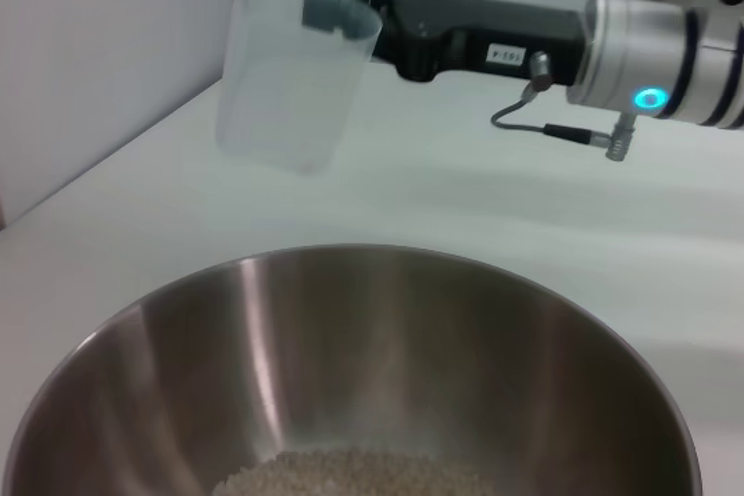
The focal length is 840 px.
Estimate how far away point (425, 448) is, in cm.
37.3
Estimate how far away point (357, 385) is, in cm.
38.3
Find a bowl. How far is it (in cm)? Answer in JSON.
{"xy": [406, 350], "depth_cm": 37.7}
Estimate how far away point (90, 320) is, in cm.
48.7
